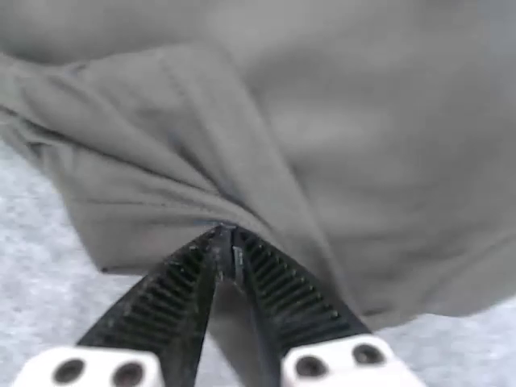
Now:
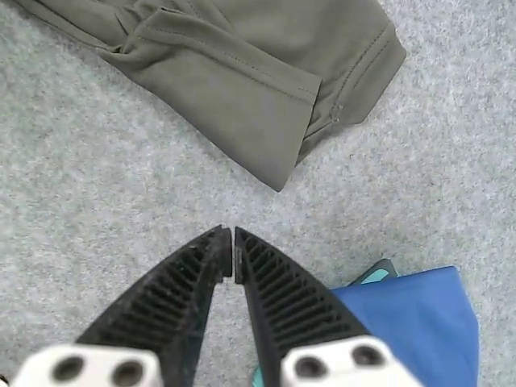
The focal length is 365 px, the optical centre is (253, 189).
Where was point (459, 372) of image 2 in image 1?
out of view
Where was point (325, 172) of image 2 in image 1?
hidden
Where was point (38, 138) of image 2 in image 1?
out of view
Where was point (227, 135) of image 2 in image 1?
hidden
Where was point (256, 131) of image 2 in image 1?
hidden
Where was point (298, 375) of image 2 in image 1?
on the gripper
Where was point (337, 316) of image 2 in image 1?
on the gripper
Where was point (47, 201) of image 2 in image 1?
out of view
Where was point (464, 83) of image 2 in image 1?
out of view
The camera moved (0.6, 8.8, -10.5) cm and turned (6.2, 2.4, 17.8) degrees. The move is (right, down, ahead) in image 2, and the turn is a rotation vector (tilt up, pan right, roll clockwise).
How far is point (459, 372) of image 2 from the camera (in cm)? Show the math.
In image 1: out of view, so can't triangulate
Estimated depth ≈ 26.7 cm
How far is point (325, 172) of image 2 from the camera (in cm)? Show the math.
In image 1: hidden, so can't triangulate
Estimated depth ≈ 27.0 cm
